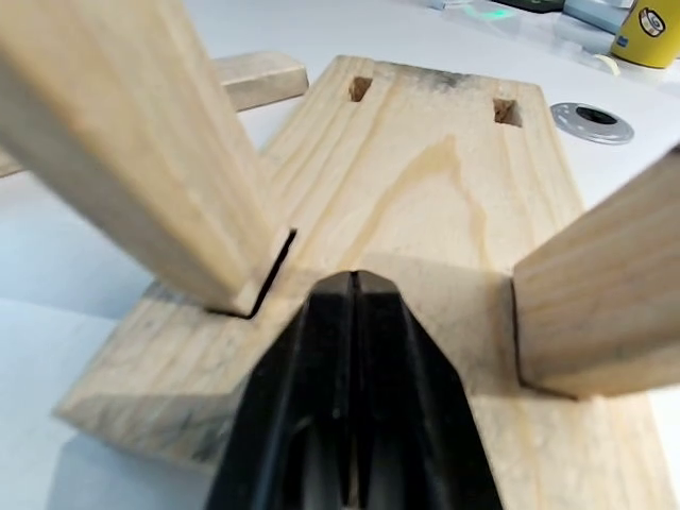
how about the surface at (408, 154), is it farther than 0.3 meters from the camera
no
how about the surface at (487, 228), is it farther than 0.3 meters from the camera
no
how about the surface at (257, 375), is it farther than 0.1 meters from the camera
no
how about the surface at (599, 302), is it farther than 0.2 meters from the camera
no
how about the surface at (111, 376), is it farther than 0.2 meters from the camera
no
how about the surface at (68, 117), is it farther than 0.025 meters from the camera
yes
